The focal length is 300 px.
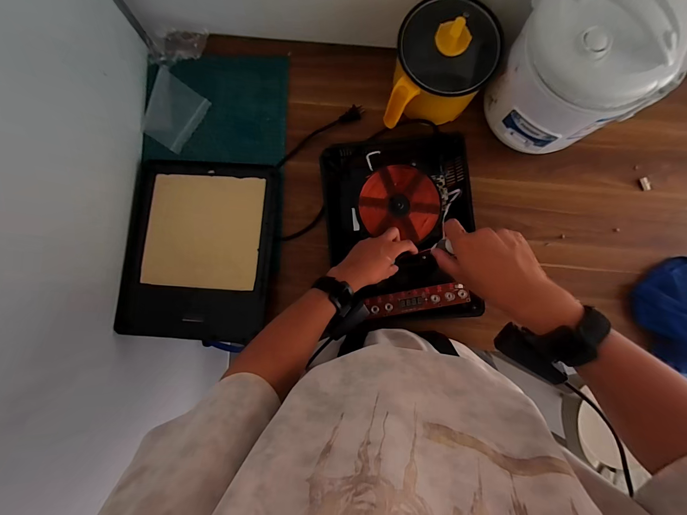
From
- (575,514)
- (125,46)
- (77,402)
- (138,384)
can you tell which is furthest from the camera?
(138,384)

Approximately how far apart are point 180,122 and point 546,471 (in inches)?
30.62

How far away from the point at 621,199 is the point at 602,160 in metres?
0.090

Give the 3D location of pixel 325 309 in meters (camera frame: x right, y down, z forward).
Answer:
(-0.025, 0.071, 0.407)

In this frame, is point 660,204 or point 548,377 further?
point 660,204

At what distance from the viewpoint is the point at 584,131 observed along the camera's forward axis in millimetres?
476

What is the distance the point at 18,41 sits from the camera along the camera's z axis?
1.203 ft

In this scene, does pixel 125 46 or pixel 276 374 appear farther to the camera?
pixel 125 46

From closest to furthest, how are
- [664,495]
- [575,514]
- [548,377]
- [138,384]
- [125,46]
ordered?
[575,514]
[664,495]
[548,377]
[125,46]
[138,384]

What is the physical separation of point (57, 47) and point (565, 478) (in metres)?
0.771

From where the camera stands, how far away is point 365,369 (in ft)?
1.042

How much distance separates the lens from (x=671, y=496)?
0.769 feet

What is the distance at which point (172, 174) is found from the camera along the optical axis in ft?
1.932

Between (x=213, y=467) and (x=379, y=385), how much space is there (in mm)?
150

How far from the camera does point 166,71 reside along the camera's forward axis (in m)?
0.608

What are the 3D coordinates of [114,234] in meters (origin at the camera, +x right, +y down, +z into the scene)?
(-0.418, -0.042, 0.539)

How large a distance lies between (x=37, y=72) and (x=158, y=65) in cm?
27.4

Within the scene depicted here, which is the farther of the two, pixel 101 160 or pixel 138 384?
pixel 138 384

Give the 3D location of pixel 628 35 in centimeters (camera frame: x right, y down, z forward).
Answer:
(37.3, -29.0, 38.6)

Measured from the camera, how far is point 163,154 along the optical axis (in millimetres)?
604

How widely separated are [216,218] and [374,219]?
289mm

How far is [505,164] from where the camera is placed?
2.067ft

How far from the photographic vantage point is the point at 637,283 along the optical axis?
0.587m
